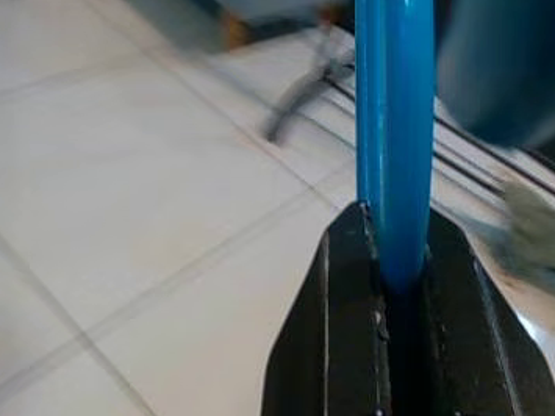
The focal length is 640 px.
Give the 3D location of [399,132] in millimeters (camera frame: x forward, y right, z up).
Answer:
(69, 14, 8)

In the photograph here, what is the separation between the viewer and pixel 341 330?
2.80 inches

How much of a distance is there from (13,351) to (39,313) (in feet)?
0.204

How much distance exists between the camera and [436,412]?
0.222 feet

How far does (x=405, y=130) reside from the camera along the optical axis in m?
0.069

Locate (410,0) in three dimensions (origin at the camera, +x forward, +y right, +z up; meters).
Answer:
(0.067, 0.015, 0.023)

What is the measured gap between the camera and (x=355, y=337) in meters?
0.070

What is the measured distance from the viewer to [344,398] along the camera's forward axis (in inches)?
2.60

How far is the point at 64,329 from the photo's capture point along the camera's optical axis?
3.140ft

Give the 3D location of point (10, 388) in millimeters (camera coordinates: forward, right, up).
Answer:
(894, -348, -233)

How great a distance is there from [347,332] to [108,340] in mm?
941

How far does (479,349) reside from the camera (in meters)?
0.069

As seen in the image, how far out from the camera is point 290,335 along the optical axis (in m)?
0.076

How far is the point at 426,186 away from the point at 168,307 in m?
0.975

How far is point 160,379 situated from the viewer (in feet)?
3.102

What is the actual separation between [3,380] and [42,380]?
4.8 centimetres
